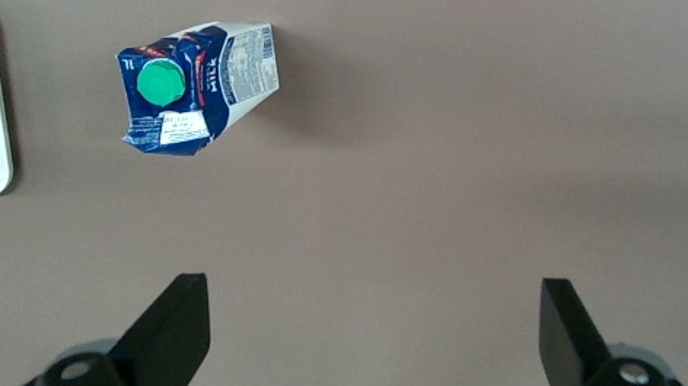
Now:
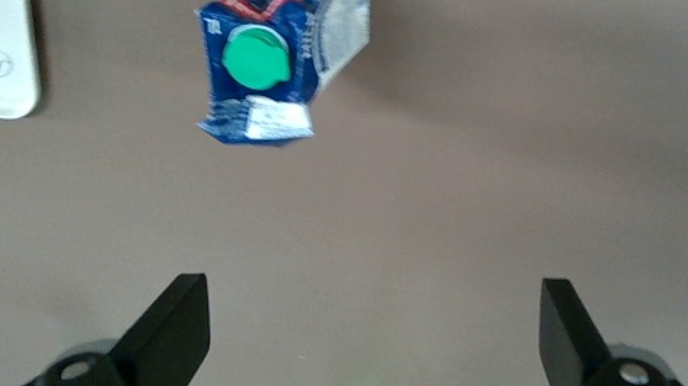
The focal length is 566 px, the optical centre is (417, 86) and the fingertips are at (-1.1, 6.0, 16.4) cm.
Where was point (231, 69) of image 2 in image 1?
[142, 92]
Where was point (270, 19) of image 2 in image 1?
[170, 54]
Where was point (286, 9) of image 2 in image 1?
[180, 45]
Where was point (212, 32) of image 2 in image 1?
[127, 68]
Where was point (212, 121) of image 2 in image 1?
[132, 134]
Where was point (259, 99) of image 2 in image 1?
[168, 114]
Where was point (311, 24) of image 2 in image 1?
[213, 64]
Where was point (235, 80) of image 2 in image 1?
[146, 100]
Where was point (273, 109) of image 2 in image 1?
[178, 120]
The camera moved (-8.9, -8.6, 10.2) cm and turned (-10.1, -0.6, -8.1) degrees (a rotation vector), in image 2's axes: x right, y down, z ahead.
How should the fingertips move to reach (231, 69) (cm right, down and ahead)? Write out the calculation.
Match in image 1: (142, 92)
Lens distortion: small
Corrected for the turn = (142, 92) rotated by (10.1, 0.6, 8.1) degrees = (153, -47)
Parallax in y = -47 − 69 = -116 px
Pixels from centre = -47 − 86 = -133 px
Depth = (focal length × move down − pixels from centre × move ahead) ÷ parallax = (566 × (-8.6) − (-133) × 10.2) ÷ (-116) = (-4867.6 − (-1356.6)) ÷ (-116) = -3511 ÷ (-116) = 30.3 cm
Right of the camera = (x − centre x) × depth ÷ focal length = (231 − 417) × 30.3 ÷ 566 = -10.0 cm
Down from the camera = (y − centre y) × depth ÷ focal length = (69 − 86) × 30.3 ÷ 566 = -0.9 cm
Offset = (right, down, depth) − fingertips = (-10.0, -0.9, 30.3) − (-1.1, 6.0, 16.4) = (-8.9, -6.9, 13.9) cm
Would closing now pinch that exact spot? no
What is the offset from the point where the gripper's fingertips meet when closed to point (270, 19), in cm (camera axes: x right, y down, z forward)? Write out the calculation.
Match in image 1: (170, 54)
Lens distortion: small
Corrected for the turn = (170, 54) rotated by (10.1, 0.6, 8.1) degrees = (184, -83)
Parallax in y = -83 − 19 = -102 px
Pixels from centre = -83 − 86 = -169 px
Depth = (focal length × move down − pixels from centre × move ahead) ÷ parallax = (566 × (-8.6) − (-169) × 10.2) ÷ (-102) = (-4867.6 − (-1723.8)) ÷ (-102) = -3143.8 ÷ (-102) = 30.8 cm
Right of the camera = (x − centre x) × depth ÷ focal length = (270 − 417) × 30.8 ÷ 566 = -8.0 cm
Down from the camera = (y − centre y) × depth ÷ focal length = (19 − 86) × 30.8 ÷ 566 = -3.6 cm
Offset = (right, down, depth) − fingertips = (-8.0, -3.6, 30.8) − (-1.1, 6.0, 16.4) = (-6.9, -9.6, 14.4) cm
Would closing now pinch that exact spot? no
